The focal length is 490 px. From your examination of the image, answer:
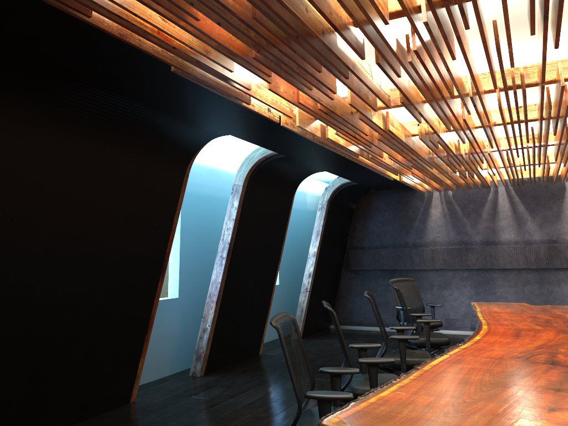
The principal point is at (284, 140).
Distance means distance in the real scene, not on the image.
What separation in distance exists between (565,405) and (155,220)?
167 inches

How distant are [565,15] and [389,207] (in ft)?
24.3

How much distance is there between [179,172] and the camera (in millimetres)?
5843

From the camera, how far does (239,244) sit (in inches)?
285

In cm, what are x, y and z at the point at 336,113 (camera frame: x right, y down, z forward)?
(49, -25, 454)

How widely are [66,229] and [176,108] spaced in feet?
4.99

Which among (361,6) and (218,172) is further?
(218,172)

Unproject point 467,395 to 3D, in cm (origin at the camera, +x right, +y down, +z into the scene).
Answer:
(107, 148, 283)

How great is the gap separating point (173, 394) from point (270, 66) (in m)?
4.64

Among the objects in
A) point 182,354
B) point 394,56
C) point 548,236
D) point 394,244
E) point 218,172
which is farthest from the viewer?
point 394,244

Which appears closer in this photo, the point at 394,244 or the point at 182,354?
the point at 182,354

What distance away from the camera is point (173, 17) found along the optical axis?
2715 mm

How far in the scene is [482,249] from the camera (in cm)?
1002

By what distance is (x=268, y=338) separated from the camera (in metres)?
9.56

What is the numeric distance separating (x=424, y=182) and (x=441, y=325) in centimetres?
260

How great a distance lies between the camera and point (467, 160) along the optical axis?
23.7 feet

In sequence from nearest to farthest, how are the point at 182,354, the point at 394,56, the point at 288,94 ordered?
the point at 394,56 < the point at 288,94 < the point at 182,354

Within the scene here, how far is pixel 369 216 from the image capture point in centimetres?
1125

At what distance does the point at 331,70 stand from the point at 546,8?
139cm

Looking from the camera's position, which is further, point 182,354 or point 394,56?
point 182,354

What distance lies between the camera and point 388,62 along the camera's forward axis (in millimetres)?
3355

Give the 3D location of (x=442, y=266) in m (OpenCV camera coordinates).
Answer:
(3.35, 2.68, 10.30)

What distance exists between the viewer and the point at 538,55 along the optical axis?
3673 mm
